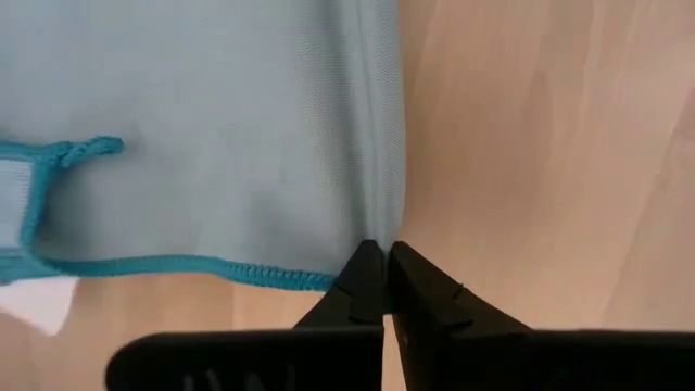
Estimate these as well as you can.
> Of pixel (207, 294) and pixel (438, 184), which one is farther from the camera?
pixel (207, 294)
> Along the viewing direction, how far away is pixel (468, 286) in mm? Leave out the unit.
134
> i need the depth for pixel (48, 161)
[mm] Leave out the unit.
124
> Pixel (330, 284) or pixel (164, 286): which one is nearer the camera?
pixel (330, 284)
